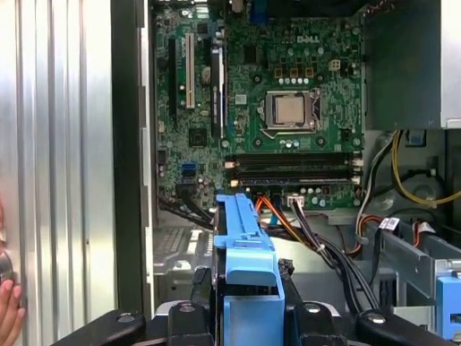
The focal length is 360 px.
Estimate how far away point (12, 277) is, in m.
0.447
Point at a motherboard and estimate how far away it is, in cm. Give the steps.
Pixel: (260, 99)
Endpoints: (157, 107), (362, 108)
Apparent size = sqrt((362 - 157)^2 + (108 - 107)^2) = 205 px
Actual size: about 24.4 cm
Depth = focal length * actual size / apparent size = 360 * 24.4 / 205 = 42.8 cm
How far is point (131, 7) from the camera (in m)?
0.264
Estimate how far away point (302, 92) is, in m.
0.415
